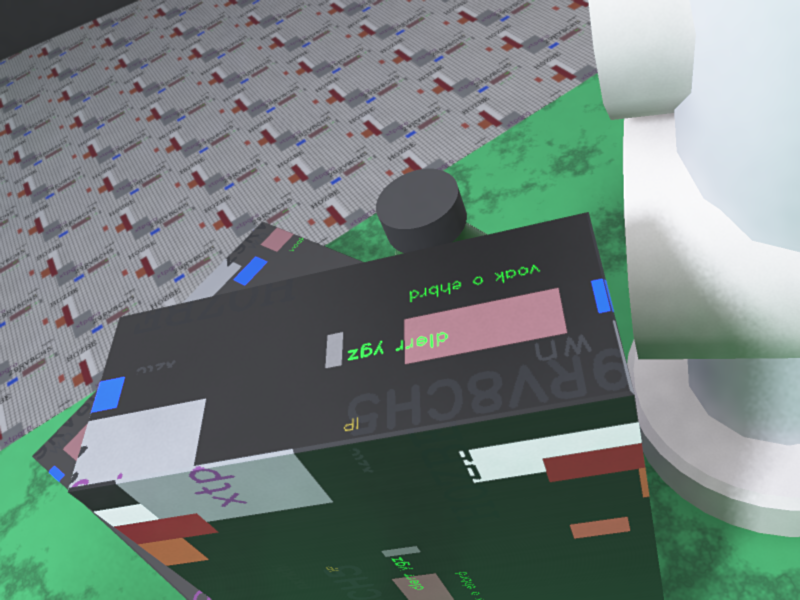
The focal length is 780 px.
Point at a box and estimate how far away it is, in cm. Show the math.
Position in the image: (385, 431)
Opposite edges: (69, 485), (635, 404)
Size in the image = sqrt((635 - 69)**2 + (485 - 404)**2) = 572 px
Actual size ~ 14.6 cm
Depth = focal length * actual size / size in the image = 780 * 14.6 / 572 = 19.9 cm
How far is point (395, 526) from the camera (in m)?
0.223
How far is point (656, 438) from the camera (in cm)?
36.3
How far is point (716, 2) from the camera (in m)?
0.192
